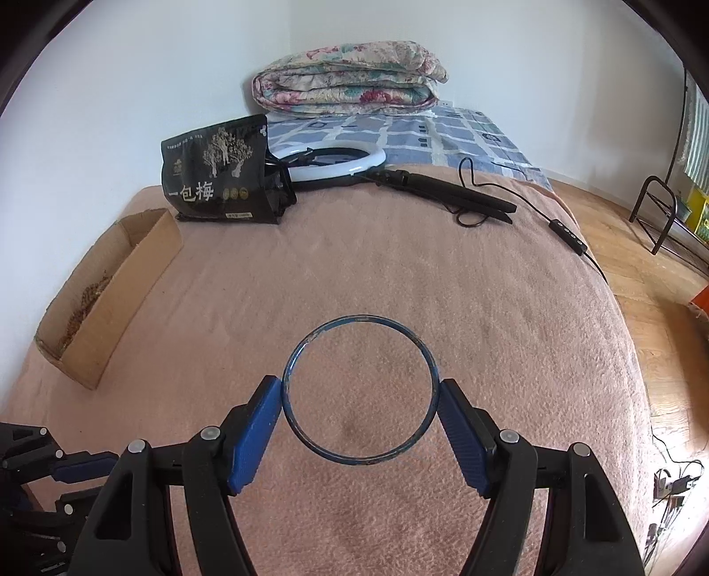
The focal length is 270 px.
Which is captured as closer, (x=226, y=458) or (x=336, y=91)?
(x=226, y=458)

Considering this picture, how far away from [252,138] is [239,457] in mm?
347

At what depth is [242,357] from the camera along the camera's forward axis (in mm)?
218

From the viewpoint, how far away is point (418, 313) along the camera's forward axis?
0.23 meters

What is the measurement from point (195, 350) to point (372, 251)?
21.1 cm

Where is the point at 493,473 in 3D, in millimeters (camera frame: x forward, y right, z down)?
(61, 40, 48)

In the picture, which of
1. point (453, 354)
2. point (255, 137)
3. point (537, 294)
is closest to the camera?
point (453, 354)

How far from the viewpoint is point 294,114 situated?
2.852ft

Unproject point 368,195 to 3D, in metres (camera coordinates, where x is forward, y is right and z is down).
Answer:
(0.380, 0.017, -0.167)

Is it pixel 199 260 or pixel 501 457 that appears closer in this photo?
pixel 501 457

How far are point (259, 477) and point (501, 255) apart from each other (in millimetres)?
323

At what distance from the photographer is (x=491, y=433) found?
0.250 feet

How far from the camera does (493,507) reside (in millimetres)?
48

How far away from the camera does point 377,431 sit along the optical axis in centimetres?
17.3

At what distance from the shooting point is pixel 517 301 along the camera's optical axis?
0.775ft

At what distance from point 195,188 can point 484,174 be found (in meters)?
0.49

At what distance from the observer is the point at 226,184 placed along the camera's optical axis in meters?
0.32
